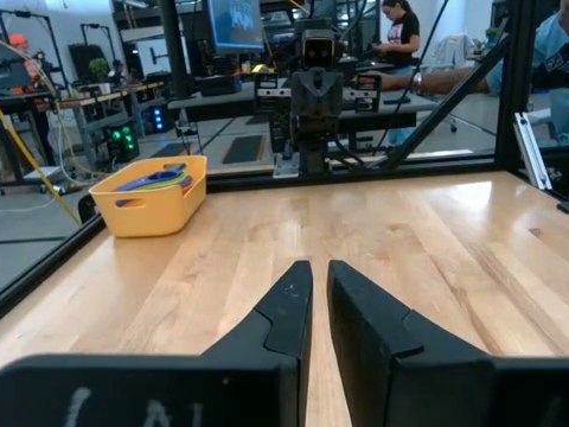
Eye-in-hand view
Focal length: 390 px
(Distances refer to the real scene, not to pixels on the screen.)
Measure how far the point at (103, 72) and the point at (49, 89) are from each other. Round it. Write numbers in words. Sixty-five centimetres.
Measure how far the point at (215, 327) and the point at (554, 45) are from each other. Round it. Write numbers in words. Ninety-two centimetres.
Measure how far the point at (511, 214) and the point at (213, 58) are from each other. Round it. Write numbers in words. Ninety-three centimetres.
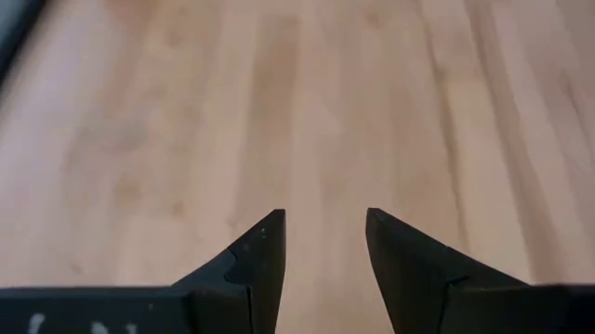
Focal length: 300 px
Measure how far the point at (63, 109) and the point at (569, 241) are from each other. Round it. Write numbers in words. Forty-nine centimetres.
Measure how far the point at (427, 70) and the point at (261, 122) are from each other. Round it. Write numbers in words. Eighteen centimetres.
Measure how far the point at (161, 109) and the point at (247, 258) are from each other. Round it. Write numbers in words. Twenty-nine centimetres.
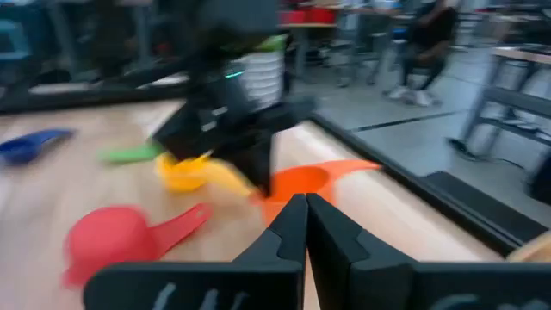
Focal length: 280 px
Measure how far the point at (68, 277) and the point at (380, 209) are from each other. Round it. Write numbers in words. Thirty-five centimetres.
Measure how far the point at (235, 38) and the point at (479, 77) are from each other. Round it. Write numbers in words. Four hundred ninety-seven centimetres.
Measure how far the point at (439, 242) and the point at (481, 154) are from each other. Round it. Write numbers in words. Two hundred forty-eight centimetres.
